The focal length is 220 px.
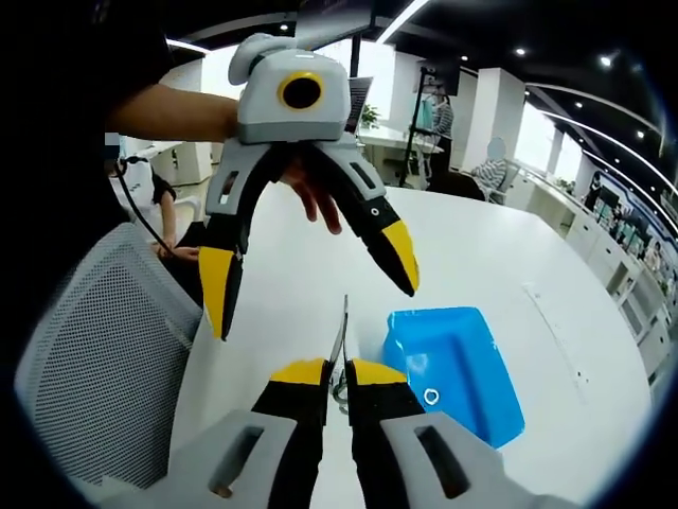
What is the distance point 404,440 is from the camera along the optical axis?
0.146ft

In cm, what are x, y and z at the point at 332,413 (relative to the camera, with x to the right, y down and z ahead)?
(-0.8, 15.0, 18.1)

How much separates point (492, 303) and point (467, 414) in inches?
8.09

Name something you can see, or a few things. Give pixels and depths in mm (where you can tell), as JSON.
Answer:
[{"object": "blue container", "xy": [461, 376], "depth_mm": 211}, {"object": "tweezers", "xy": [342, 329]}]

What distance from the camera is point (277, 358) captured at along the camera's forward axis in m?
0.224

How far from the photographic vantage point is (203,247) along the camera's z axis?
0.364 ft

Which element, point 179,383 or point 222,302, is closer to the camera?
point 222,302

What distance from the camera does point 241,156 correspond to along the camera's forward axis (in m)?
0.128

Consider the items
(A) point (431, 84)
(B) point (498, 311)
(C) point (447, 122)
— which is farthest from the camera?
(C) point (447, 122)

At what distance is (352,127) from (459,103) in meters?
4.136

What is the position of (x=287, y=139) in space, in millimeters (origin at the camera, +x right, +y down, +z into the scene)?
(-37, -83, 137)

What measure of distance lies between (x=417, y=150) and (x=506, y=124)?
275.0 cm

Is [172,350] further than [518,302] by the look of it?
No

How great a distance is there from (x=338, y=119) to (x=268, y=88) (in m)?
0.054

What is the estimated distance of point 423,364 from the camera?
227 mm

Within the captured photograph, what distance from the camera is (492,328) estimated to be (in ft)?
0.892

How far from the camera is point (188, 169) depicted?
2.506m

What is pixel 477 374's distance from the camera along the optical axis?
0.202 meters
